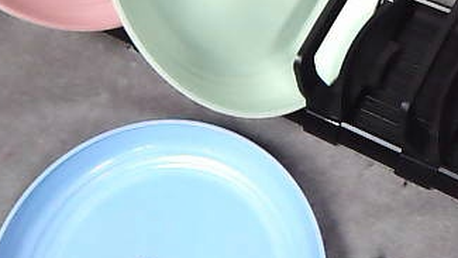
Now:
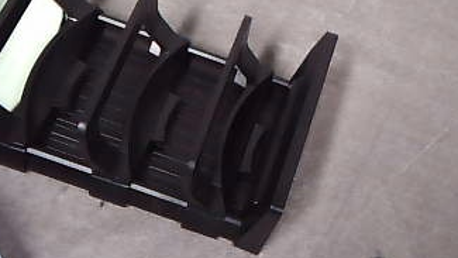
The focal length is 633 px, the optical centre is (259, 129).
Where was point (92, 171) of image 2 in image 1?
[401, 150]
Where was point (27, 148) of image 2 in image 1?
[341, 123]
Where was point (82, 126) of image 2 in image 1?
[405, 106]
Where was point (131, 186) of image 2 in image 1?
[440, 170]
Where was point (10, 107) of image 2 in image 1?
[329, 83]
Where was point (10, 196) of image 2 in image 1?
[321, 166]
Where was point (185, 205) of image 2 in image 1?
out of view
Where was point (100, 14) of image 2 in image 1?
out of view
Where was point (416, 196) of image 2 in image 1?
out of view
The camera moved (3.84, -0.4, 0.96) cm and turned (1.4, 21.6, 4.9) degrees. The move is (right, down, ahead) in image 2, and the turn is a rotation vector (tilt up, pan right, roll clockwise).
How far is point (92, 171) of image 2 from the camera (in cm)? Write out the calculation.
Match in image 1: (401, 150)
Lens distortion: small
Corrected for the turn = (401, 150) rotated by (-1.4, -21.6, -4.9) degrees = (161, 163)
Disparity in x = 161 - 92 = 69 px
Pixels from centre = 161 - 259 = -98 px
Depth = (focal length * move right - pixels from centre * move ahead) / disparity = (633 * 3.84 - (-98) * 0.96) / 69 = (2430.72 - (-94.08)) / 69 = 2524.8 / 69 = 36.6 cm
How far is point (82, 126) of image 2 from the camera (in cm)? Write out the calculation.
Match in image 1: (405, 106)
Lens distortion: small
Corrected for the turn = (405, 106) rotated by (-1.4, -21.6, -4.9) degrees = (162, 120)
Disparity in x = 162 - 82 = 80 px
Pixels from centre = 162 - 259 = -97 px
Depth = (focal length * move right - pixels from centre * move ahead) / disparity = (633 * 3.84 - (-97) * 0.96) / 80 = (2430.72 - (-93.12)) / 80 = 2523.84 / 80 = 31.5 cm
